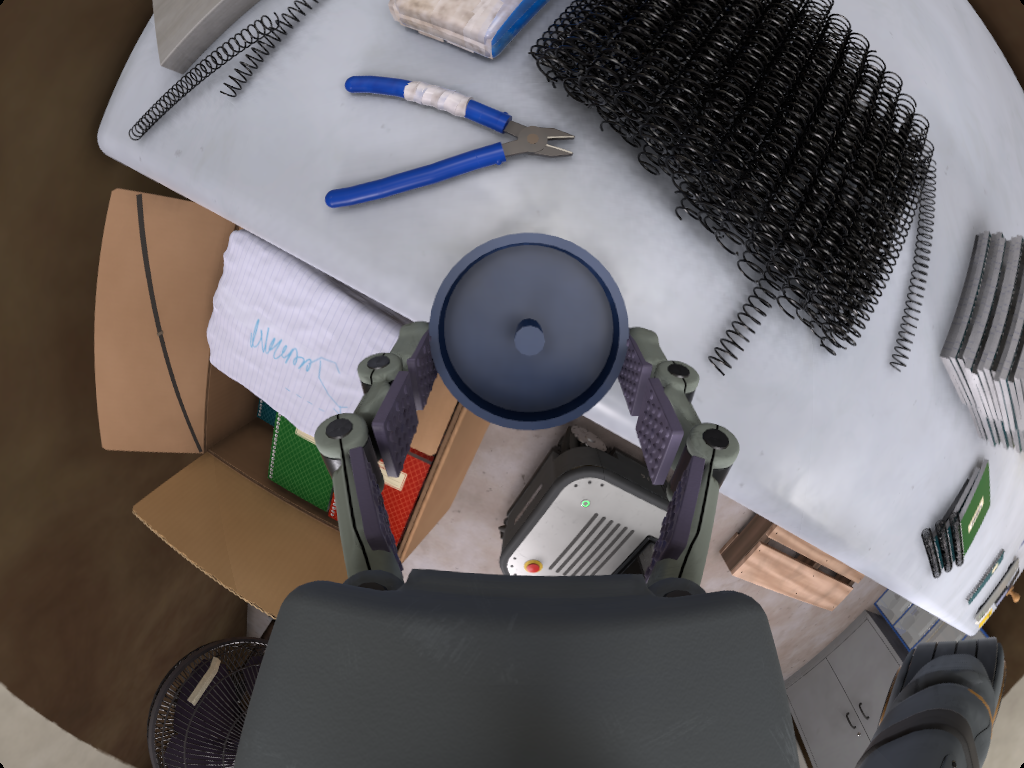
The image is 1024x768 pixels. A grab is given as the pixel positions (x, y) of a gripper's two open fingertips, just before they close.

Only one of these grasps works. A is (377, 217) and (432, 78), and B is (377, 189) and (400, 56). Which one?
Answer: A

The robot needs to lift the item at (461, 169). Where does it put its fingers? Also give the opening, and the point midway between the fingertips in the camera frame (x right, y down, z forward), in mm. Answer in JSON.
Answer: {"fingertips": [[429, 204], [465, 85]], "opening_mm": 75, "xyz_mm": [-35, -133, 180]}

